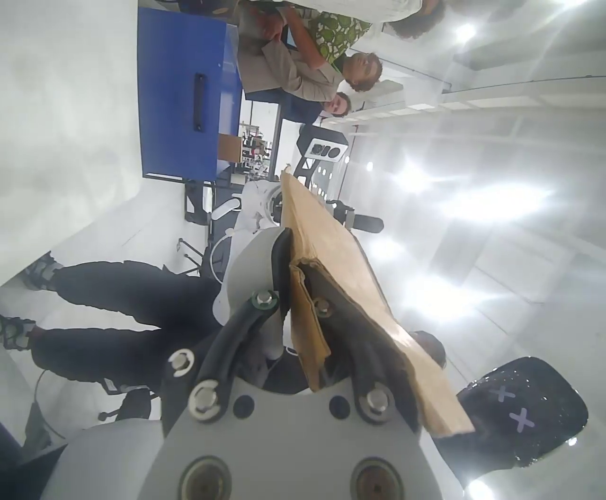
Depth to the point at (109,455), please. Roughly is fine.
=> 32 centimeters
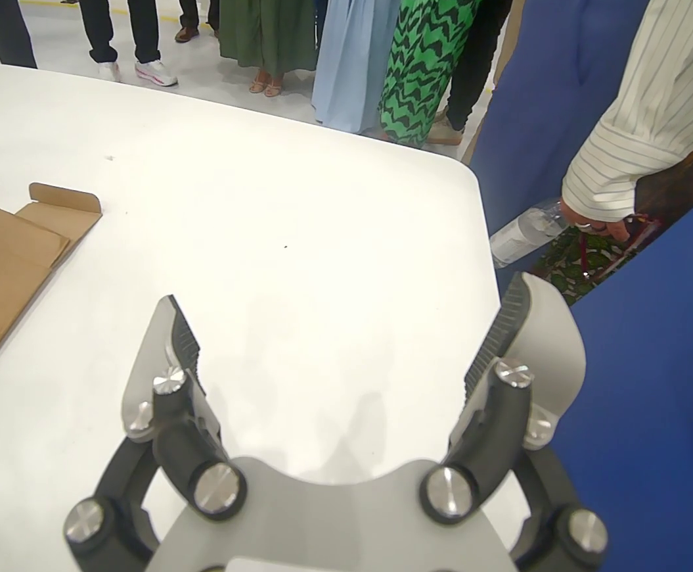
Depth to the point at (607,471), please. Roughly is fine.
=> 29 centimeters
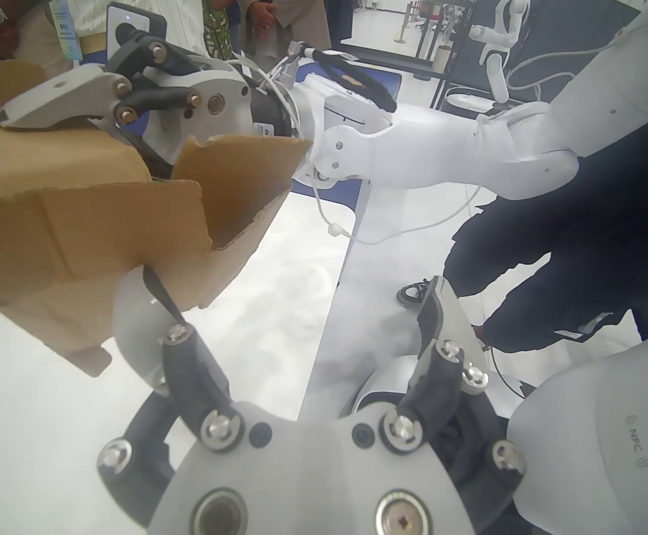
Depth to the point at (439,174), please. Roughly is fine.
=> 29 centimeters
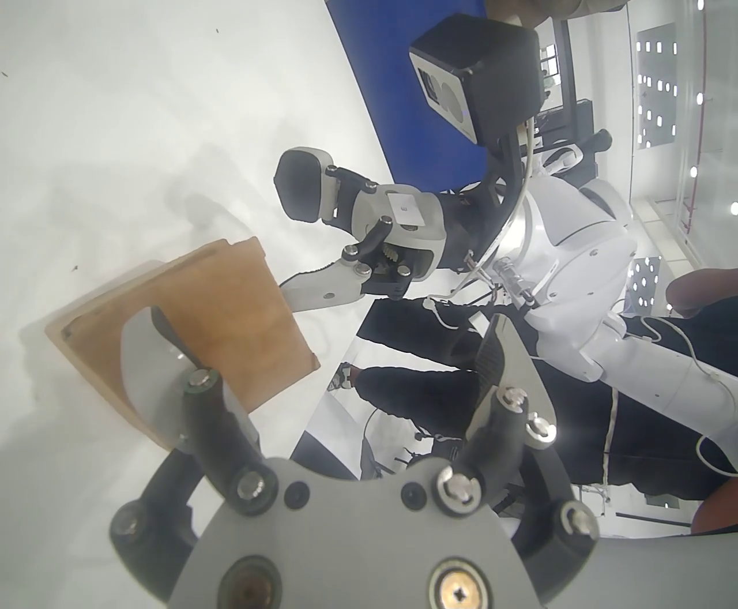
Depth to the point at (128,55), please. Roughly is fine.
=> 17 centimeters
